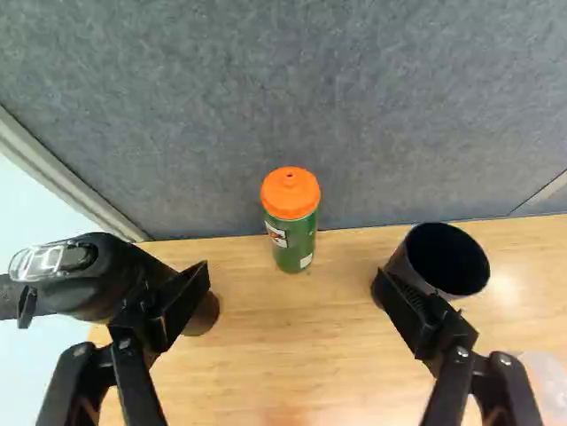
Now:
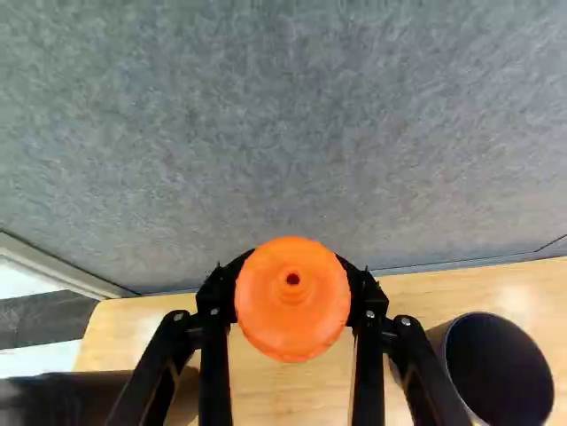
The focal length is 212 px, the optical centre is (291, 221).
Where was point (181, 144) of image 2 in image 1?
[217, 82]
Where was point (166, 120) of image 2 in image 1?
[211, 62]
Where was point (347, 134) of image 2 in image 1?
[338, 80]
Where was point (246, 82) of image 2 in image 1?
[269, 35]
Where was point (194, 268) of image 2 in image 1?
[210, 212]
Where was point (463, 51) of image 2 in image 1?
[414, 17]
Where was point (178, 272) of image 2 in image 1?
[196, 216]
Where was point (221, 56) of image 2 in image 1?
[254, 14]
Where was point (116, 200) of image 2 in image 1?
[161, 133]
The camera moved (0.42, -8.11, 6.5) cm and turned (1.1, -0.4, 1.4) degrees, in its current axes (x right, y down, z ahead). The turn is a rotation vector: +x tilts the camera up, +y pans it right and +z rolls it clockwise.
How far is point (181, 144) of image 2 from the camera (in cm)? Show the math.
In image 1: (217, 82)
Lens distortion: small
Corrected for the turn = (217, 82) rotated by (-1.1, 0.4, -1.4) degrees = (216, 90)
Disparity in y = 90 - 144 = -54 px
Pixels from centre = 90 - 221 = -131 px
Depth = (focal length * move down - pixels from centre * move ahead) / disparity = (212 * (-8.11) - (-131) * 6.5) / (-54) = (-1719.32 - (-851.5)) / (-54) = -867.82 / (-54) = 16.1 cm
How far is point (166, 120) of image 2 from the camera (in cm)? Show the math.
In image 1: (211, 62)
Lens distortion: small
Corrected for the turn = (211, 62) rotated by (-1.1, 0.4, -1.4) degrees = (210, 71)
Disparity in y = 71 - 120 = -49 px
Pixels from centre = 71 - 221 = -150 px
Depth = (focal length * move down - pixels from centre * move ahead) / disparity = (212 * (-8.11) - (-150) * 6.5) / (-49) = (-1719.32 - (-975)) / (-49) = -744.32 / (-49) = 15.2 cm
